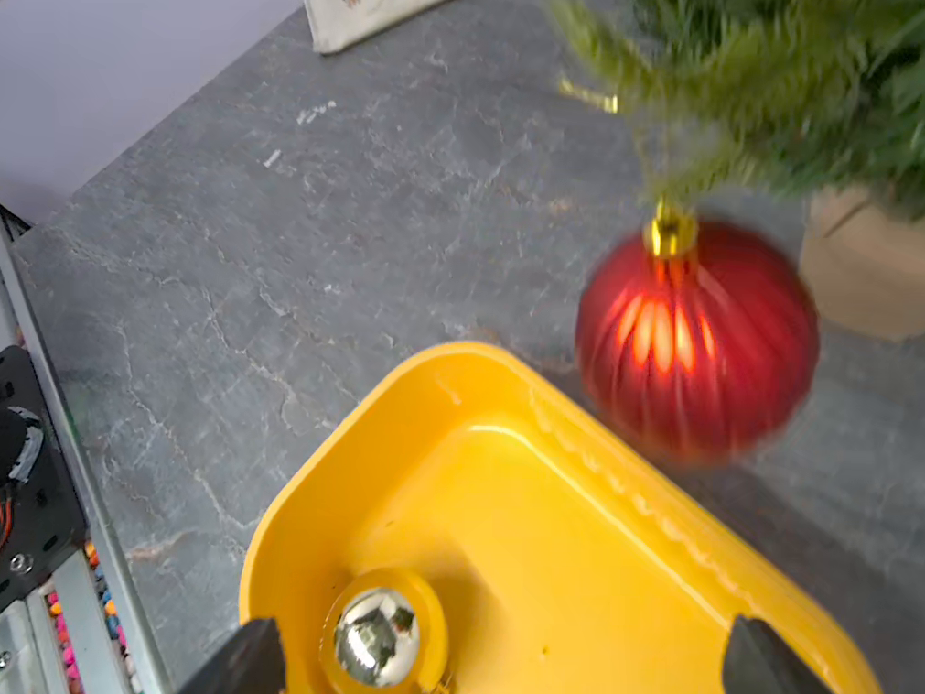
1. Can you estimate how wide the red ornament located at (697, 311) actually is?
7.1 cm
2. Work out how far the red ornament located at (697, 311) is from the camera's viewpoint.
17.7 cm
